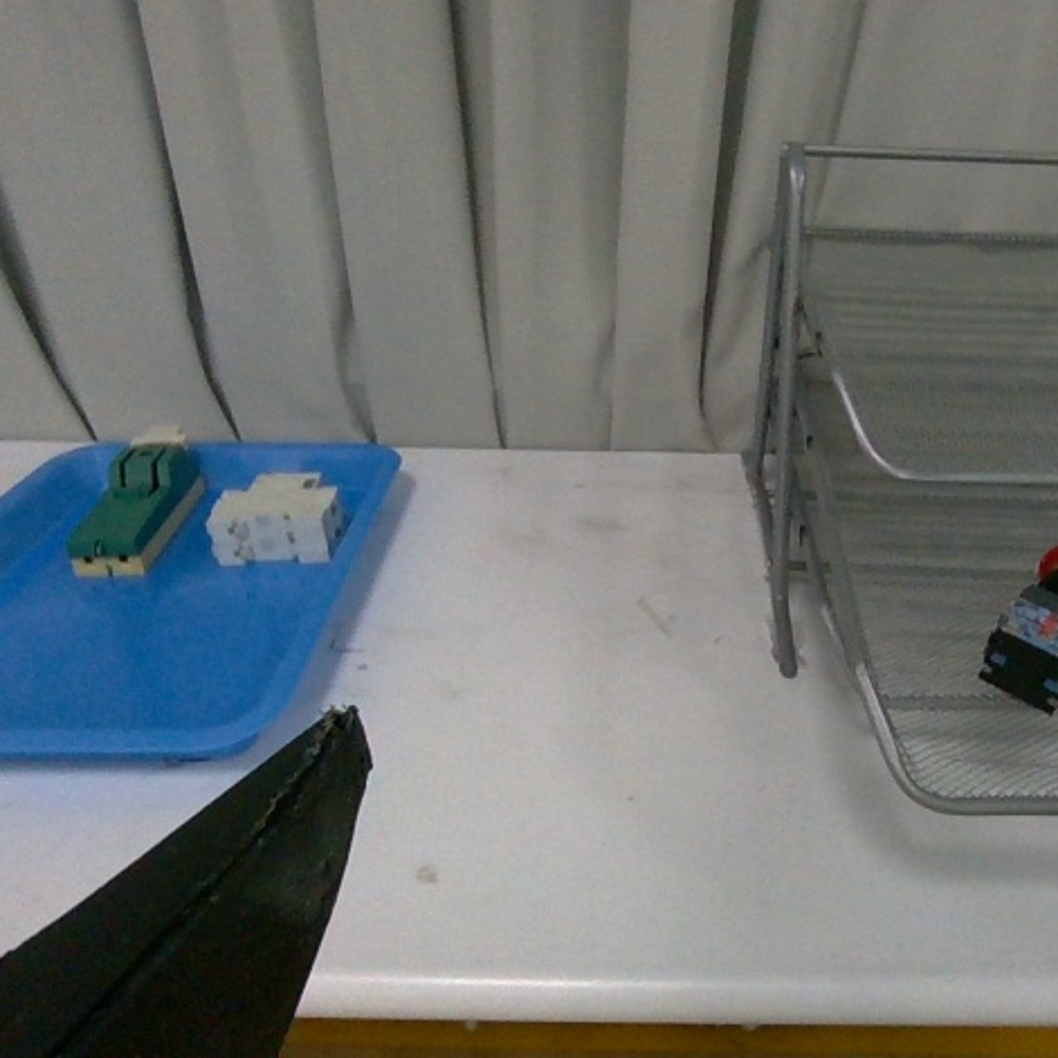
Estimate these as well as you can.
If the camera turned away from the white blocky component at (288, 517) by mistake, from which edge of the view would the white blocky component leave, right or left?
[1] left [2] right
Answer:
[1] left
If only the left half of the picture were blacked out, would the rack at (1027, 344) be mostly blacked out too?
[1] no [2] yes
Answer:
[1] no
